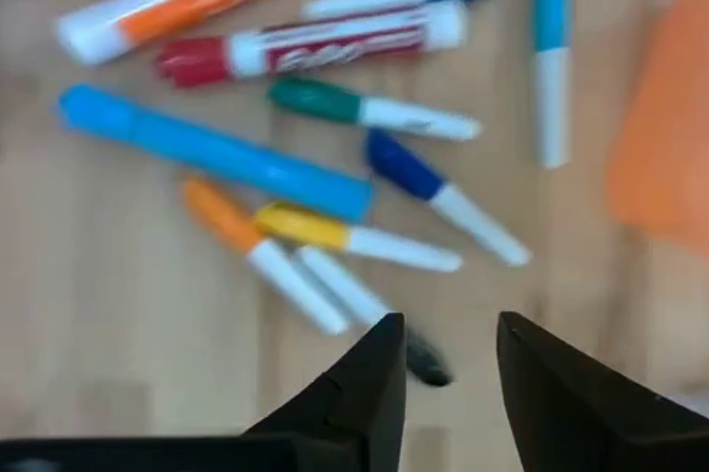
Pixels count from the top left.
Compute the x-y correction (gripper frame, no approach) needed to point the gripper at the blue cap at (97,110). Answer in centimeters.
12.8 cm to the left, 4.7 cm up

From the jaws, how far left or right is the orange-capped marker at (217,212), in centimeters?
9.0 cm to the left

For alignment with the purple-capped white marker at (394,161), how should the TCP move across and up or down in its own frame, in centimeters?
2.0 cm to the left, 2.5 cm up

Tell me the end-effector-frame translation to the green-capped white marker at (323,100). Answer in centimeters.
4.9 cm to the left, 4.9 cm up, 10.5 cm forward

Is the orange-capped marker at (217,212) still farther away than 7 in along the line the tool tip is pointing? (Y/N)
N

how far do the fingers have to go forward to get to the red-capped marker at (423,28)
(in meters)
0.113 m

